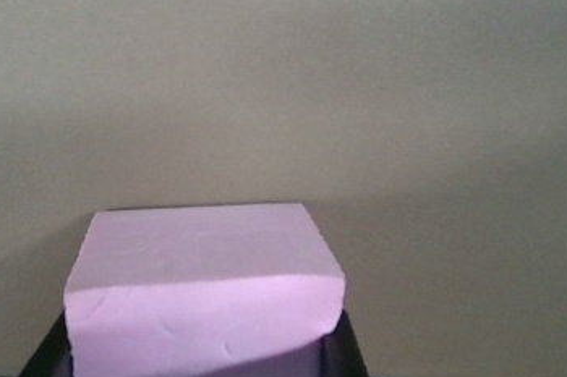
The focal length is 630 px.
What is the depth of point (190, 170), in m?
0.187
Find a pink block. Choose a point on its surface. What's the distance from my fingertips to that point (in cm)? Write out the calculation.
Where the fingertips would meet: at (205, 357), depth ≈ 16.4 cm
Pink block: at (201, 308), depth ≈ 13.5 cm
Ahead = object depth − fingertip depth = 13.5 − 16.4 = -2.9 cm
Right of the fingertips ≈ 0.1 cm
Down from the fingertips ≈ -2.2 cm
Straight-line distance = √(ahead² + right² + down²) = √((-2.9)² + 0.1² + (-2.2)²) = 3.6 cm
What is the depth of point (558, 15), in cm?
18.9
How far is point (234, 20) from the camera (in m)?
0.180
